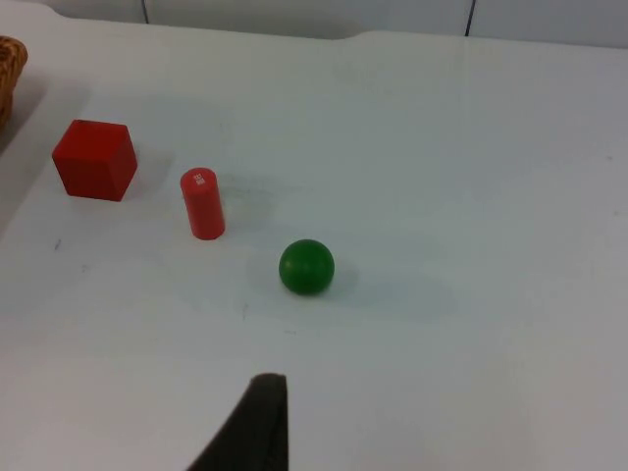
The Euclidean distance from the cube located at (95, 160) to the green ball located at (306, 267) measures 20.5 cm.
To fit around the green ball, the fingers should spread 4.3 cm.
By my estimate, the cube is 50.4 cm from the camera.
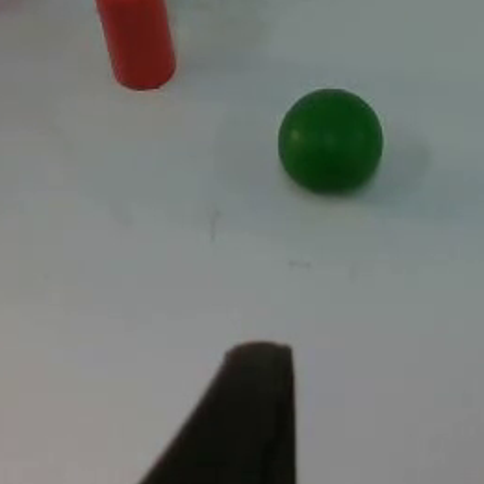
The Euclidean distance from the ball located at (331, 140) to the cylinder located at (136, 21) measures 10.0 cm.
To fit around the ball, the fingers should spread 4.2 cm.
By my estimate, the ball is 45.1 cm from the camera.
